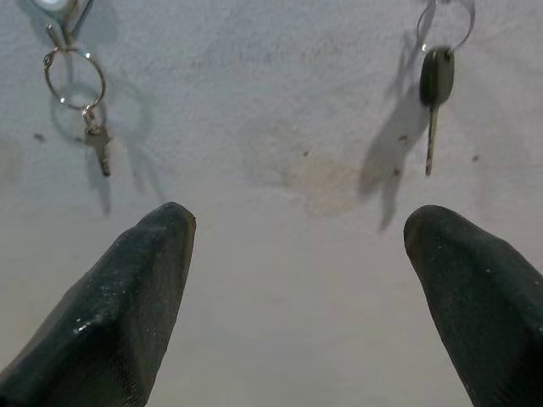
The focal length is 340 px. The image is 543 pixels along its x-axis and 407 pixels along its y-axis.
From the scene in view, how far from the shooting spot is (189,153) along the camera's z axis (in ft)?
0.776

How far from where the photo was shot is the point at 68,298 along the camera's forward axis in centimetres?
6.2

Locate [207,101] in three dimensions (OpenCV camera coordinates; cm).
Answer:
(-4.0, -6.1, 21.6)

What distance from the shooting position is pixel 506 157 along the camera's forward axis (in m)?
0.210

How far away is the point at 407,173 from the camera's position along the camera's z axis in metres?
0.225

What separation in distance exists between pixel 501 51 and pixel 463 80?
2.1 centimetres

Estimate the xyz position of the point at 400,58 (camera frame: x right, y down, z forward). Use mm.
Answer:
(72, -78, 191)

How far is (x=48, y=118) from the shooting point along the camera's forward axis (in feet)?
0.768

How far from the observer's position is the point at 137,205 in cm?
26.5

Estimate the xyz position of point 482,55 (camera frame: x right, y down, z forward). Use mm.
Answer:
(115, -77, 184)

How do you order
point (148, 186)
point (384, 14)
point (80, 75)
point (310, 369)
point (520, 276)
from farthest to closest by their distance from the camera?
point (310, 369) → point (148, 186) → point (80, 75) → point (384, 14) → point (520, 276)

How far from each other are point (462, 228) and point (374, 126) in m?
0.143

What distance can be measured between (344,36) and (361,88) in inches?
1.20

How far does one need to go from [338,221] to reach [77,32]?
0.206 m

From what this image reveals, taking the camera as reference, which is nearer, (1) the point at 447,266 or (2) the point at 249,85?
(1) the point at 447,266

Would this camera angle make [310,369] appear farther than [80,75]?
Yes

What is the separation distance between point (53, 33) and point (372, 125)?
200mm

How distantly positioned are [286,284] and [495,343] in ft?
0.757

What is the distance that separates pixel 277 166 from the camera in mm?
235

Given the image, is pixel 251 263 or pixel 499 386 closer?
pixel 499 386

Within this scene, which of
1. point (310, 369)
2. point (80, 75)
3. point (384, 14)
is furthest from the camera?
point (310, 369)

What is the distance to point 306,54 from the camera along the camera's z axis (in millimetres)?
196

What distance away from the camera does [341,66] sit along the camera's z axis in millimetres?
197
